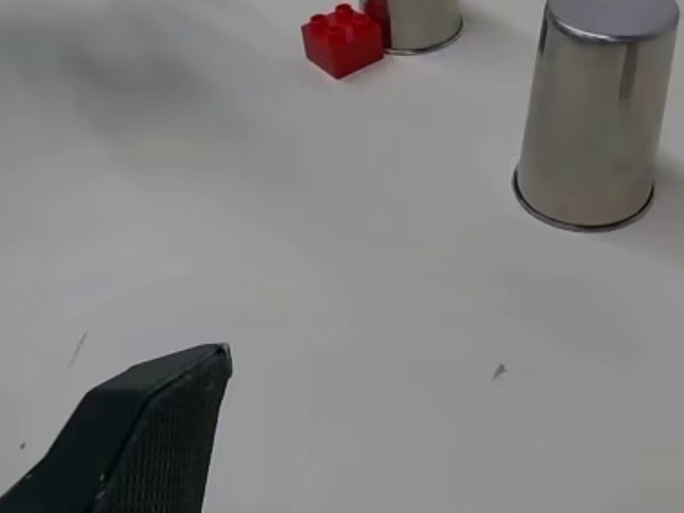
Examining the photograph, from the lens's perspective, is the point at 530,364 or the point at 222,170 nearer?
the point at 530,364

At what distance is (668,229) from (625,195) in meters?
0.02

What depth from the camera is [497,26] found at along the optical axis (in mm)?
393

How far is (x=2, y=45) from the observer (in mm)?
430

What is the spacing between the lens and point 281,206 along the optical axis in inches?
12.13

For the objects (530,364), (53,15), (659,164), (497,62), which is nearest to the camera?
(530,364)

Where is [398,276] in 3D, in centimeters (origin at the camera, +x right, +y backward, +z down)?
(2.2, -27.2, 0.8)

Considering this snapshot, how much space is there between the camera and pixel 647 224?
27.7cm

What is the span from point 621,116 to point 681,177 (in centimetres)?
6.5

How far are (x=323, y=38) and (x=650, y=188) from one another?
0.18m

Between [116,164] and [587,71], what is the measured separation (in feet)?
0.70

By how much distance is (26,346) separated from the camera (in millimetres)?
273

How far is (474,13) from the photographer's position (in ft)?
1.33

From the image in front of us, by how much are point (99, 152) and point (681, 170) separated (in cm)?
26.6

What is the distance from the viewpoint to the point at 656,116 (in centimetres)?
25.6

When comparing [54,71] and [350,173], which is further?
[54,71]

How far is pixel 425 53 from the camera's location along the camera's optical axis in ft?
1.25

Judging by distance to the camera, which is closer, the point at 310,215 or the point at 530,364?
the point at 530,364

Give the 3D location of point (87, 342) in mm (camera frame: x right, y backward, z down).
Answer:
(-94, -270, 32)

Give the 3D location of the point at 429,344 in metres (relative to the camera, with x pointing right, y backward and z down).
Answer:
(0.031, -0.247, 0.031)

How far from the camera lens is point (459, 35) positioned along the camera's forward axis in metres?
0.39

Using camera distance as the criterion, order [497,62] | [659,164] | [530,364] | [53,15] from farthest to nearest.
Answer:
[53,15], [497,62], [659,164], [530,364]

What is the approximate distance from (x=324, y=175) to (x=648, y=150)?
13.6cm
